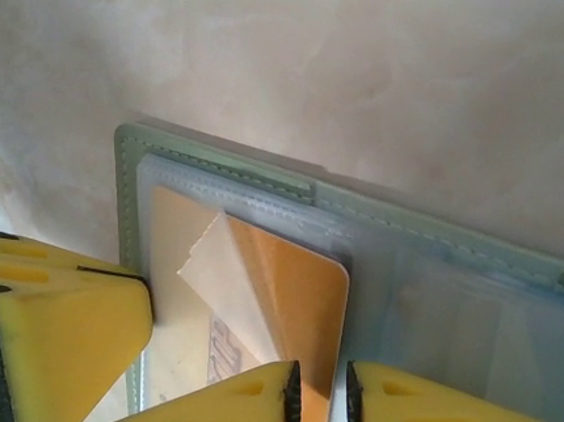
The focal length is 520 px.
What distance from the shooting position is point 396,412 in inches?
2.77

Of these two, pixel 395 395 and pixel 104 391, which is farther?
pixel 104 391

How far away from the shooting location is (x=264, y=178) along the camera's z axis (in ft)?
0.336

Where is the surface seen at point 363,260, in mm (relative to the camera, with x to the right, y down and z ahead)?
(14, 9, 90)

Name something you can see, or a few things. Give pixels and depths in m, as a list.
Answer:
- orange card (302, 290): 0.101 m
- card holder (492, 252): 0.074 m

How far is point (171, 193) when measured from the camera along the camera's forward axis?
12.2cm

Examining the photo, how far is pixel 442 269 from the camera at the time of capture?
80 mm

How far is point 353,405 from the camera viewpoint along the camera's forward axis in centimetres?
8.4

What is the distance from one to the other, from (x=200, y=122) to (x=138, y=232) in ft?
0.133

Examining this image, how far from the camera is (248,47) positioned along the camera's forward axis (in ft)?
0.321

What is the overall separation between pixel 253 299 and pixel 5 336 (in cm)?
4.5

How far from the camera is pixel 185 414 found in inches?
2.86

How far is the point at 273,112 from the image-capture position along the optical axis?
9.9 centimetres

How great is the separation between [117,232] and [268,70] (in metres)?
0.072

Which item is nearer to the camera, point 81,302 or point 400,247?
point 400,247

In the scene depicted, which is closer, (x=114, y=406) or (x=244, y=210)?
(x=244, y=210)

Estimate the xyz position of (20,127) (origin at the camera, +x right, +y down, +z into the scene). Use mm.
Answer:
(-80, -26, 162)
